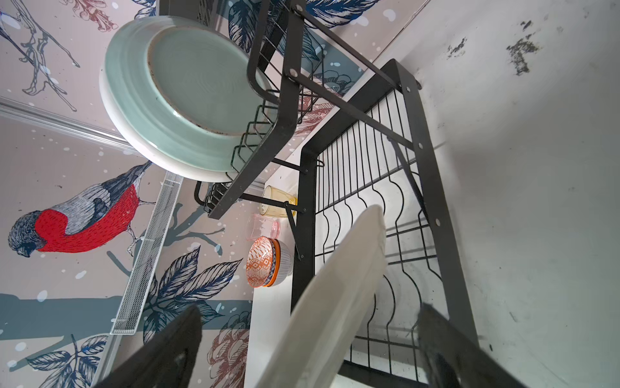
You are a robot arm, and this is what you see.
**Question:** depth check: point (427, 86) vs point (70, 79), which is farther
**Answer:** point (70, 79)

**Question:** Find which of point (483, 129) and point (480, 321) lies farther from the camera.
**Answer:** point (483, 129)

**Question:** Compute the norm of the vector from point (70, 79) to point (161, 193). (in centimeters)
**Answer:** roughly 35.9 cm

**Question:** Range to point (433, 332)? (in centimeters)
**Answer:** roughly 7.8 cm

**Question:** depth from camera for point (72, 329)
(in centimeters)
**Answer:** roughly 56.5 cm

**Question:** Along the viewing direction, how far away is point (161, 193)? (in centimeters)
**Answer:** roughly 73.6 cm

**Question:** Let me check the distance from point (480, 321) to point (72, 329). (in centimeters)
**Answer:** roughly 89.1 cm

